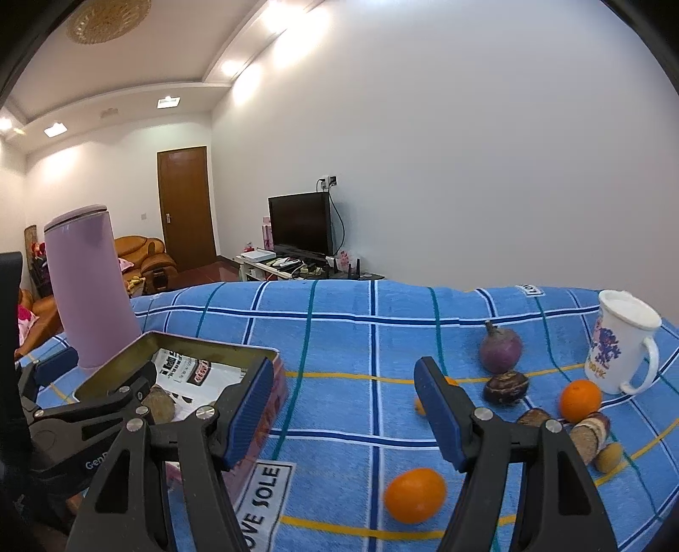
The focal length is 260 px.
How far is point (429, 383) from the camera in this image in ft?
0.316

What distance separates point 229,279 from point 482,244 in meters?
3.099

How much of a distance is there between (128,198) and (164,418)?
440.6 centimetres

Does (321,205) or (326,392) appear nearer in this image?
(326,392)

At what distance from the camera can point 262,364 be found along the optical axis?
0.107m

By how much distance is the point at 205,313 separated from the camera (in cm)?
33.8

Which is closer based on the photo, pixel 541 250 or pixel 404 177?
pixel 541 250

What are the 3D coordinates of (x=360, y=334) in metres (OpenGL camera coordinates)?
(0.020, -0.050, -0.305)

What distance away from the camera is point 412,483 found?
0.120m

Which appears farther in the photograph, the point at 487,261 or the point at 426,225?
the point at 426,225

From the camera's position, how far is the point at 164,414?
7.36 inches

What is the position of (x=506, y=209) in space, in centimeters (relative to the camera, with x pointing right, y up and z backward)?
(74.5, 37.8, -98.3)

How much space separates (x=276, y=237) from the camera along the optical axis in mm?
2216

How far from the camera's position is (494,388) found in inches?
7.94

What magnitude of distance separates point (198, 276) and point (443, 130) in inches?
143.34

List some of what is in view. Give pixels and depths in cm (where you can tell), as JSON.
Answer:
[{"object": "tall lilac kettle", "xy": [91, 293]}, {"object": "white printed mug", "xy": [622, 344]}, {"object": "purple fruit", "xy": [501, 350], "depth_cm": 23.2}, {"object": "pink rectangular tin", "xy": [255, 355]}, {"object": "orange kumquat", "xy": [415, 495], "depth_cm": 11.4}]

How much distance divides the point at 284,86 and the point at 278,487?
106.57 inches

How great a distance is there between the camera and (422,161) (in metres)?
1.221
